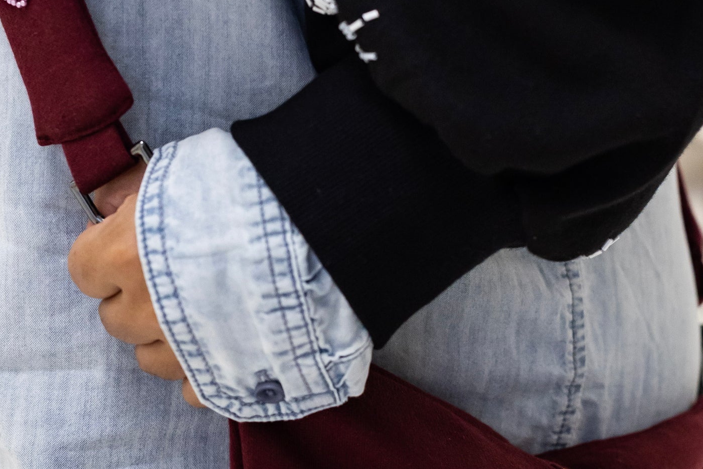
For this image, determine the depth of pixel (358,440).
I'd estimate 694 mm.
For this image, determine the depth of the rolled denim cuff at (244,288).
I'd estimate 627 mm.
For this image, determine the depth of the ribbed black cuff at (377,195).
I'd estimate 626 mm.
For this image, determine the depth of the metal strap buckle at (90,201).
I'd estimate 677 mm.
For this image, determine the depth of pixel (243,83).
I'd estimate 686 mm.
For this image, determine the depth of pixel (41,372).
I'd estimate 695 mm.
